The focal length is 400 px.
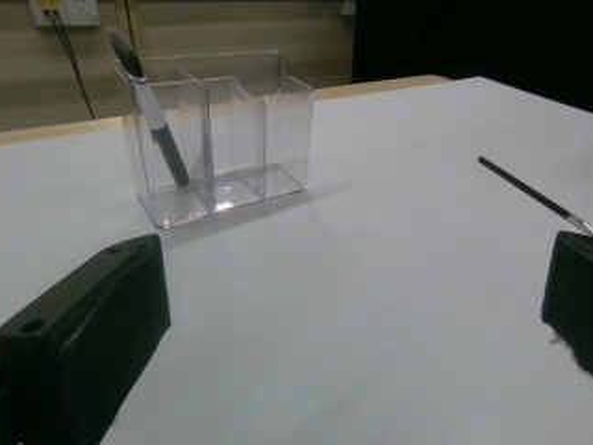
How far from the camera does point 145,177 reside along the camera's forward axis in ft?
0.871

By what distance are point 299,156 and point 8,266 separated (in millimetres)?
206

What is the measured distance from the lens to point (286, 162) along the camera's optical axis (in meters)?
0.313

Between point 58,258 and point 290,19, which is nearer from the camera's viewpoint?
point 58,258

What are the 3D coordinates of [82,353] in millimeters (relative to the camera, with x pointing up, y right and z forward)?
(-20, -32, 62)

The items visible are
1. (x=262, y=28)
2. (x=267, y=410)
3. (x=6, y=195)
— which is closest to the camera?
(x=267, y=410)

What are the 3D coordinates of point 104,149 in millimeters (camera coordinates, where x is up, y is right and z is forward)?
(69, -180, 384)

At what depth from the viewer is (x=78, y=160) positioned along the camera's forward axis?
364mm

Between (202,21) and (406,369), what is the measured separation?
1.564 meters

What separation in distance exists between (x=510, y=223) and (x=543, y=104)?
37.9cm

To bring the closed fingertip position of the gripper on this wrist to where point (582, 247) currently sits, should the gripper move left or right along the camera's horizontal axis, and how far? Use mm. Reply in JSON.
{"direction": "right", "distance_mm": 42}

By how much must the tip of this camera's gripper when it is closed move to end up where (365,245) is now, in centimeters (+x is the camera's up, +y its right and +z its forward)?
(-1.0, 3.4, 17.2)

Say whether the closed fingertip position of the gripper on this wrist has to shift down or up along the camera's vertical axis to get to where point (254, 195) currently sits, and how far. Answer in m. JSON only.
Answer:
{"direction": "up", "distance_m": 0.027}

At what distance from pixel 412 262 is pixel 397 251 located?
0.014 meters

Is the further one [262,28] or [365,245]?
[262,28]

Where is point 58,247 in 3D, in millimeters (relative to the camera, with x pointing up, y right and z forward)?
(-16, -154, 266)

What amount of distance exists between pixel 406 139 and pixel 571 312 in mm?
392

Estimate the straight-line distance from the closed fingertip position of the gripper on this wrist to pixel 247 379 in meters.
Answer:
0.113

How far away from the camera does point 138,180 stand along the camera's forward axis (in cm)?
29.0

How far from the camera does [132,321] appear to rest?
0.075 meters

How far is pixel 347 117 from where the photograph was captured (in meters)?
0.493

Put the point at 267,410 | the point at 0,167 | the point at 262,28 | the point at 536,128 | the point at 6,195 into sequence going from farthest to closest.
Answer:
the point at 262,28 → the point at 536,128 → the point at 0,167 → the point at 6,195 → the point at 267,410

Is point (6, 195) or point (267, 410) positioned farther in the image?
point (6, 195)

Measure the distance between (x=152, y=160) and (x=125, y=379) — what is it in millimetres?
206

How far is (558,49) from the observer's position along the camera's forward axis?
1.011 metres

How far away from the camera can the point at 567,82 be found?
1011 millimetres

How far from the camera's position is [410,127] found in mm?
482
